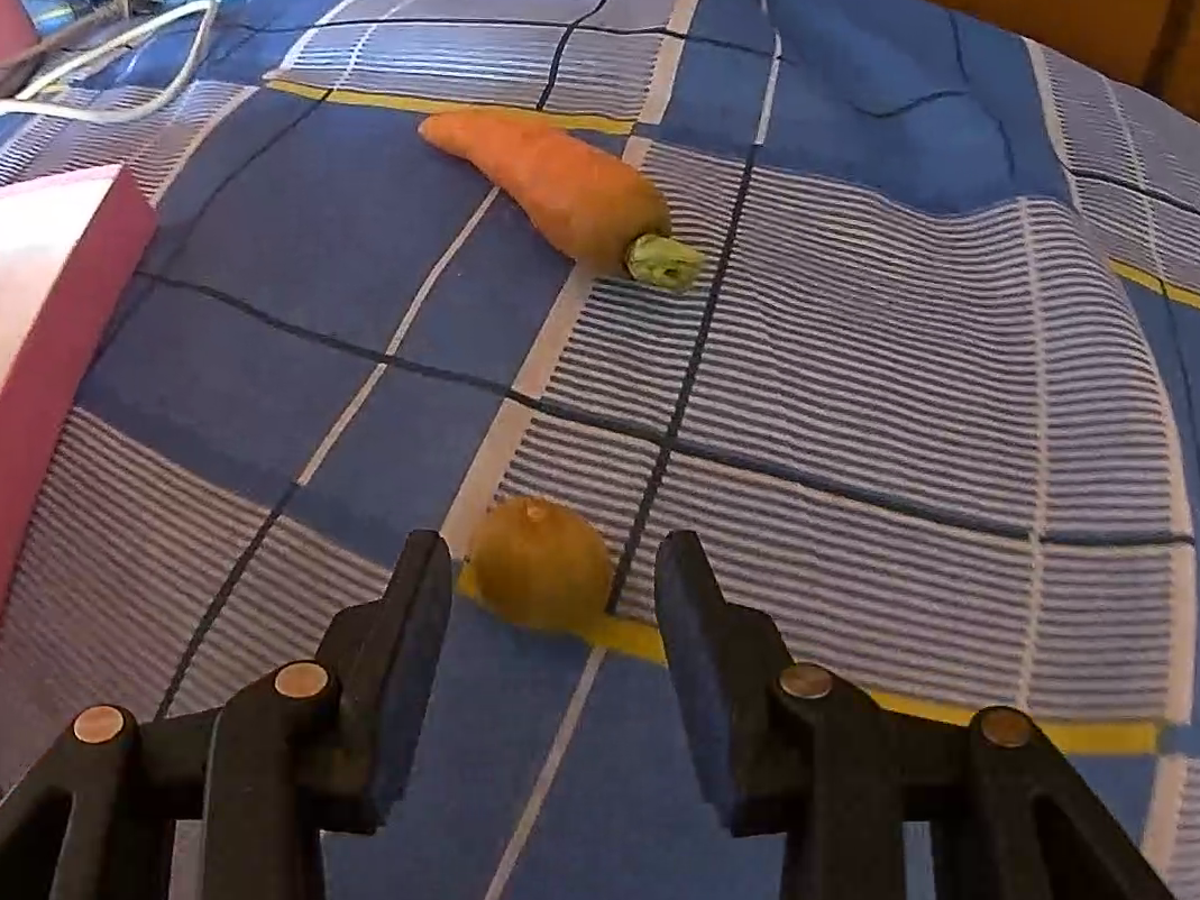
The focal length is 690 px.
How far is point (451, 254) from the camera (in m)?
0.199
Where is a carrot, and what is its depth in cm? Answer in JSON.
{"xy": [556, 193], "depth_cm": 18.2}
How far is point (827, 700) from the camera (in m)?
0.073
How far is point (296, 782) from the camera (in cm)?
5.9
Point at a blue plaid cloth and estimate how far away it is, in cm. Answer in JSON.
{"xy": [960, 365], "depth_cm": 15.8}
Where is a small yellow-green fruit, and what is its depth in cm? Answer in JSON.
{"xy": [539, 577], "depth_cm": 12.2}
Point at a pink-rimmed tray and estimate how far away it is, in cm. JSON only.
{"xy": [6, 433], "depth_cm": 14.0}
